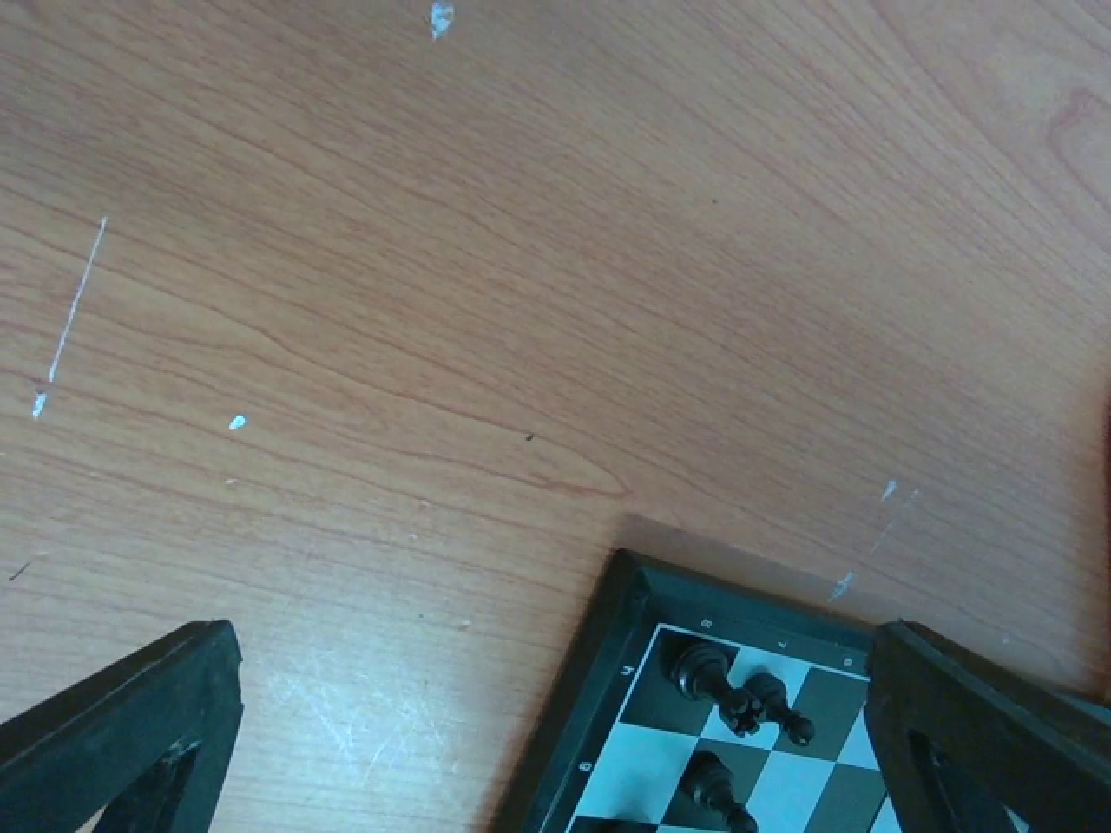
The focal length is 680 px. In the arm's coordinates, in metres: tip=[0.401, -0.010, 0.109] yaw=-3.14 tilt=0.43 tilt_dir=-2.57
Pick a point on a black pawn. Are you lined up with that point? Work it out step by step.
Black pawn: pixel (782, 712)
Going straight down, the gripper lands at: (426, 481)
Error right in the image: about 0.101 m
Error up in the image: about -0.076 m
Image right, in the arm's axes = (cos(yaw), sin(yaw)) = (cos(-3.14), sin(-3.14)) = (-1.000, -0.002)
Image up, in the arm's axes = (-sin(yaw), cos(yaw)) = (0.002, -1.000)
Move = error right * image right + error up * image up = 0.101 * (-1.000, -0.002) + (-0.076) * (0.002, -1.000) = (-0.101, 0.076) m
Goal = tip + move = (0.401, -0.010) + (-0.101, 0.076) = (0.300, 0.066) m
Length of the move = sqrt((-0.101)^2 + 0.076^2) = 0.126 m
Lined up (within 0.02 m)? 0.126 >= 0.02, so no
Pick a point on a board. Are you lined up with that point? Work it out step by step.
Board: pixel (618, 736)
Going straight down, the gripper lands at: (426, 481)
Error right in the image: about 0.052 m
Error up in the image: about -0.080 m
Image right, in the arm's axes = (cos(yaw), sin(yaw)) = (cos(-3.14), sin(-3.14)) = (-1.000, -0.002)
Image up, in the arm's axes = (-sin(yaw), cos(yaw)) = (0.002, -1.000)
Move = error right * image right + error up * image up = 0.052 * (-1.000, -0.002) + (-0.080) * (0.002, -1.000) = (-0.052, 0.080) m
Goal = tip + move = (0.401, -0.010) + (-0.052, 0.080) = (0.349, 0.070) m
Length of the move = sqrt((-0.052)^2 + 0.080^2) = 0.095 m
Lined up (within 0.02 m)? 0.095 >= 0.02, so no
